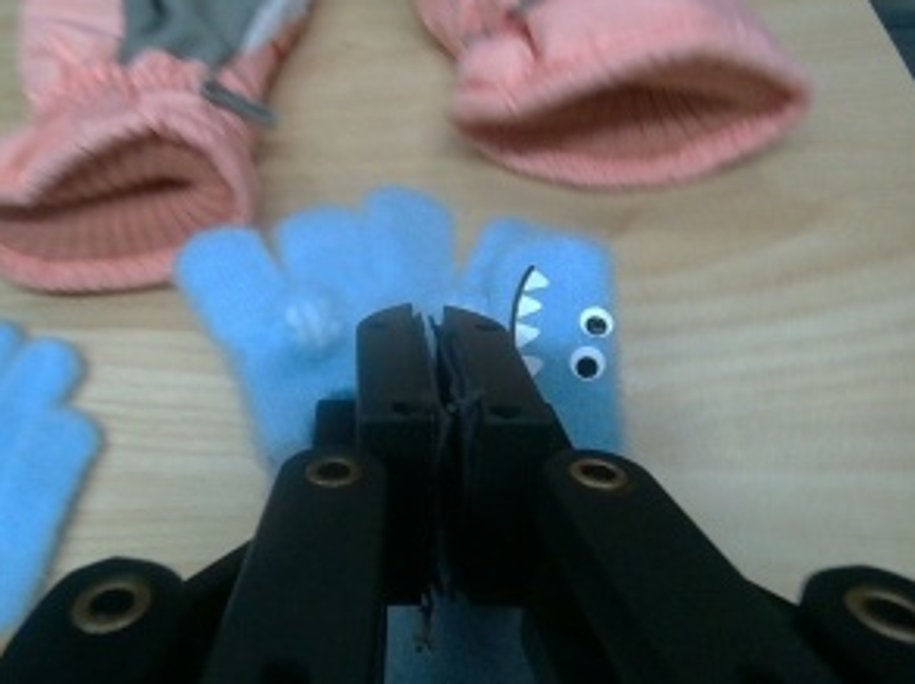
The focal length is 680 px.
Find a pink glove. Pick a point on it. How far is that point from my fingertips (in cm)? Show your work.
Where the fingertips would meet: at (411, 376), depth: about 11.2 cm
Pink glove: at (576, 64), depth: about 18.3 cm
Forward = object depth - fingertip depth = 18.3 - 11.2 = 7.1 cm
Right of the fingertips: about 5.0 cm
Down from the fingertips: about -8.0 cm
Total distance = sqrt(forward^2 + right^2 + down^2) = sqrt(7.1^2 + 5.0^2 + (-8.0)^2) = 11.8 cm
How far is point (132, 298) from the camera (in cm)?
22.0
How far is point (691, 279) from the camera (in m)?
0.19
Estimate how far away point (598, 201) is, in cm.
21.2
